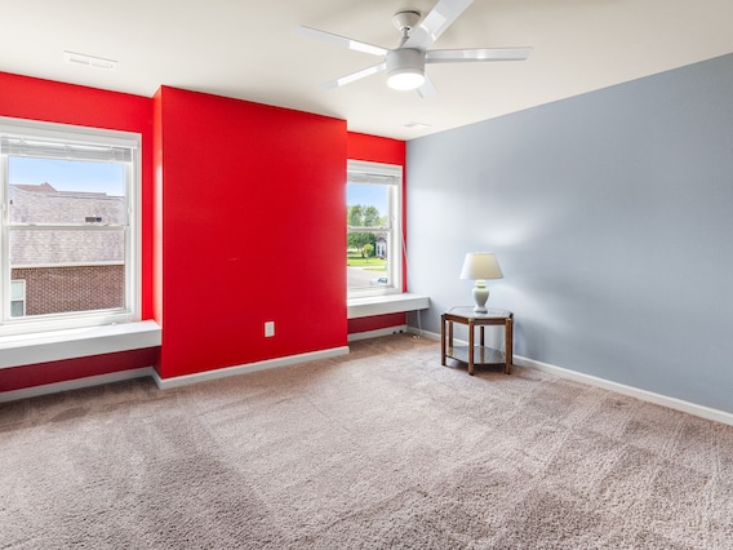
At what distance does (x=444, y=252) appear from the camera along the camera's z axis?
4893 millimetres

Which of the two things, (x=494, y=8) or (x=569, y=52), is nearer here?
(x=494, y=8)

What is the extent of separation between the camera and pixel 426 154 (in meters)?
5.03

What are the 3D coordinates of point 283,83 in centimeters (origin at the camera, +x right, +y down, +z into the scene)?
(-65, -148, 322)

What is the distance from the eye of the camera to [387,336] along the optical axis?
17.0 feet

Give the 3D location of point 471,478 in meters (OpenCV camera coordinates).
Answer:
(0.53, 1.03, 2.15)

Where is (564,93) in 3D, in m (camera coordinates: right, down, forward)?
(1.62, -1.49, 3.52)

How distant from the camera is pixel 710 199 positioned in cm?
289

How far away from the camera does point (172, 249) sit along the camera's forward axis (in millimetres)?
3323

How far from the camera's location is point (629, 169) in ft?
10.7

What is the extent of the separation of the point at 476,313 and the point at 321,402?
68.5 inches

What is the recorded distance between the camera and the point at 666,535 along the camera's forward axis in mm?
1771

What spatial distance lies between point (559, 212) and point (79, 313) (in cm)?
420

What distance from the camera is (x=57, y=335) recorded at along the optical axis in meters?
3.08

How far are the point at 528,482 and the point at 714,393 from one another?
174 cm

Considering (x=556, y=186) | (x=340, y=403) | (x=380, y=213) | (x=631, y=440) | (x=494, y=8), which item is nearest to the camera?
(x=494, y=8)

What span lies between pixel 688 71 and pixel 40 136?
4.67 metres

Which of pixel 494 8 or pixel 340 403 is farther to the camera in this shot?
pixel 340 403

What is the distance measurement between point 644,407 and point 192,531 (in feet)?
10.0

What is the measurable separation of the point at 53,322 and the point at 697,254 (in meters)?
4.81

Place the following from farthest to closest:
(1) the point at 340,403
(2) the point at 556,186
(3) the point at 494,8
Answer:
(2) the point at 556,186 → (1) the point at 340,403 → (3) the point at 494,8

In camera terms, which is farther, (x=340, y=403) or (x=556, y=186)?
(x=556, y=186)

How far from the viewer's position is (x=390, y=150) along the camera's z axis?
17.0 ft
